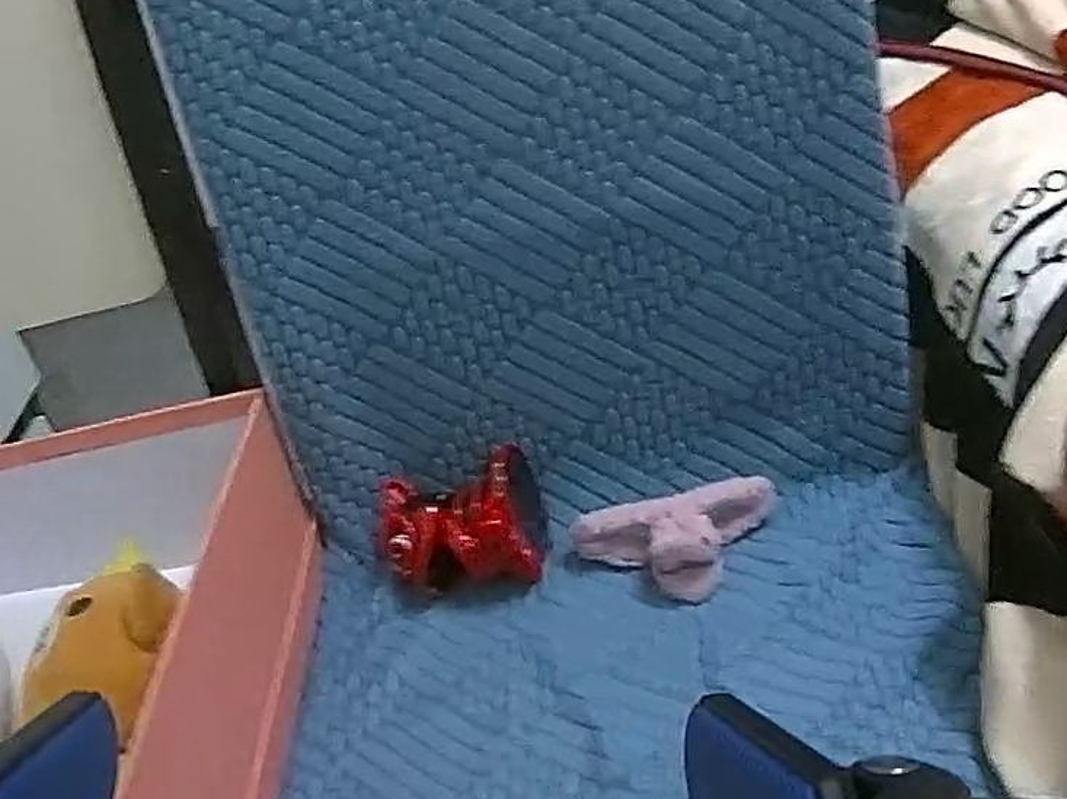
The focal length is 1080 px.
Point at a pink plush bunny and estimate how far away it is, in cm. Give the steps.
Location: (679, 533)
Endpoints: (667, 496), (692, 601)
Size in the image = sqrt((692 - 667)**2 + (601 - 496)**2) = 108 px
Actual size ~ 5.6 cm
Depth = focal length * actual size / size in the image = 1080 * 5.6 / 108 = 56.0 cm
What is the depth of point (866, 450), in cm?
54.2
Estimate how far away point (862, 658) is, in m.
0.469
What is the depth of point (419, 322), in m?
0.557
